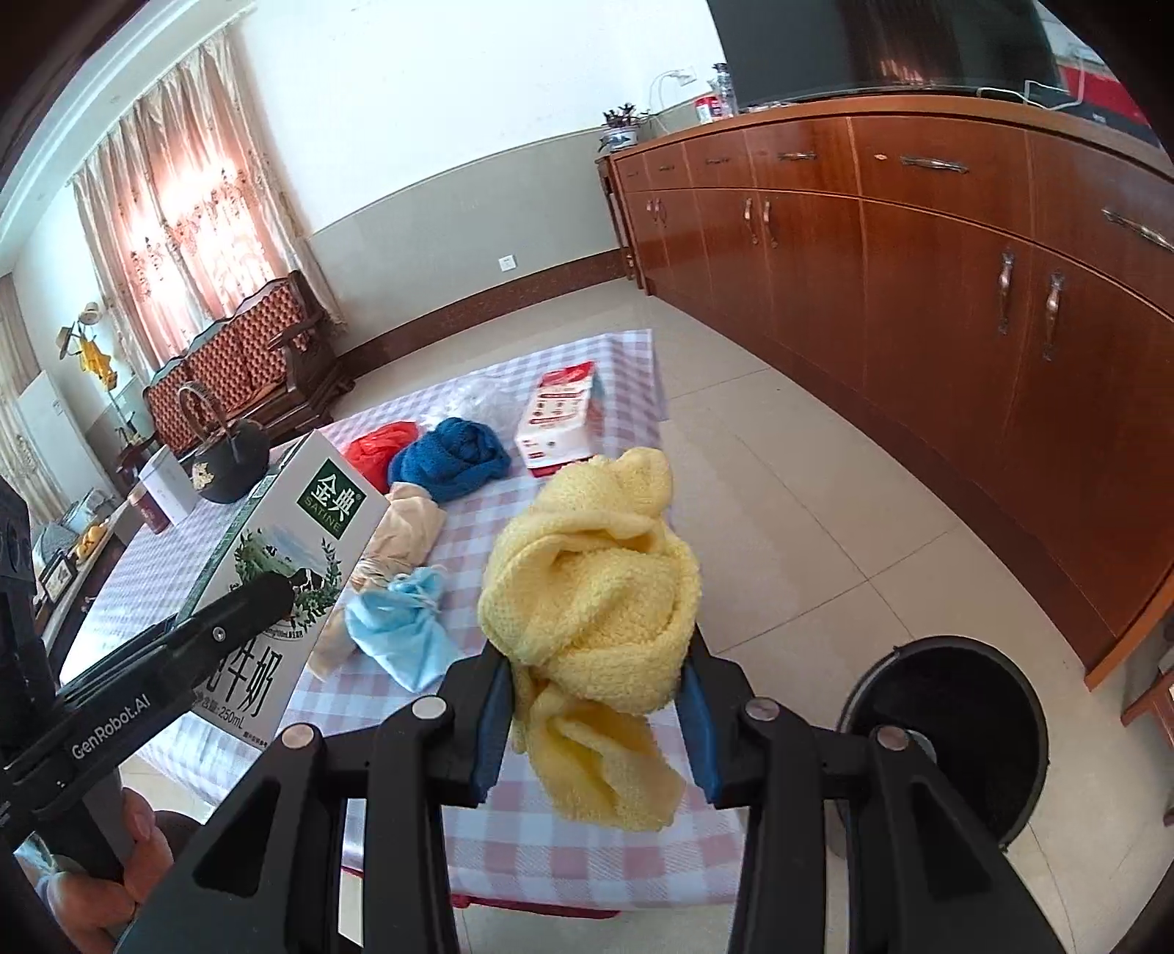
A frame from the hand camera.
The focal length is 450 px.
Any idea how wide the yellow cloth at <588, 588> is? Answer in a sentence.
Measured across, the yellow cloth at <588, 588> comes to 44 millimetres.

Now determine: the yellow cloth at <588, 588> or the blue towel at <462, 455>, which is farther from the camera? Answer in a sentence.
Seen from the camera, of the yellow cloth at <588, 588> and the blue towel at <462, 455> the further one is the blue towel.

Compute the depth of the light blue face mask at <393, 624> in camera coordinates. Answer in a sentence.
The camera sees the light blue face mask at <393, 624> at a depth of 211 millimetres.

